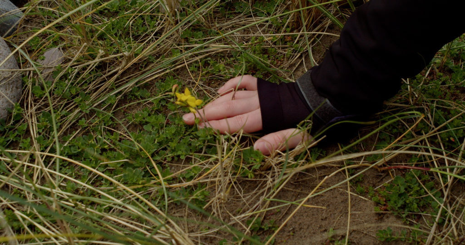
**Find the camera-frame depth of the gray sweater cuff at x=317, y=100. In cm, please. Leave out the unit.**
44.3

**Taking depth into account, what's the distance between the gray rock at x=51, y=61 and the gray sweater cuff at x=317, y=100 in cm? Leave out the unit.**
32.7

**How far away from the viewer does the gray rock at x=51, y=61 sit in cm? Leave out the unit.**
52.4

